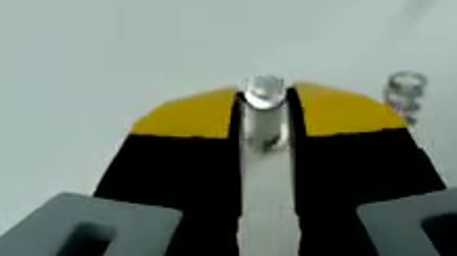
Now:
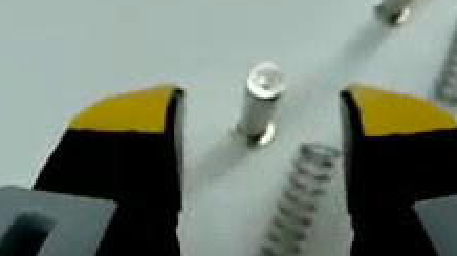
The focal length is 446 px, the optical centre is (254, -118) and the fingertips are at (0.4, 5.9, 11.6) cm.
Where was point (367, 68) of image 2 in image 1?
[438, 5]
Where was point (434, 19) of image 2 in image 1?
out of view
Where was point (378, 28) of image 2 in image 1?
out of view
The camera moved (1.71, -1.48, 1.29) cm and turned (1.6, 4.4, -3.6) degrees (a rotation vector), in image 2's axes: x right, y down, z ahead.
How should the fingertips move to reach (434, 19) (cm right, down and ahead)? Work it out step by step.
Same point in image 1: out of view, so can't triangulate
Depth by eye ≈ 20.0 cm
Right of the camera ≈ 8.9 cm
Down from the camera ≈ 6.8 cm
From the fingertips = (right, down, depth) − fingertips = (8.9, 6.8, 20.0) − (0.4, 5.9, 11.6) = (8.5, 0.9, 8.4) cm
If I closed now, would that point be between the fingertips? no
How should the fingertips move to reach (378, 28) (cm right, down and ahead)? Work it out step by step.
Same point in image 1: out of view, so can't triangulate
Depth by eye ≈ 19.5 cm
Right of the camera ≈ 5.8 cm
Down from the camera ≈ 6.8 cm
From the fingertips = (right, down, depth) − fingertips = (5.8, 6.8, 19.5) − (0.4, 5.9, 11.6) = (5.4, 0.9, 7.9) cm
If I closed now, would that point be between the fingertips? no
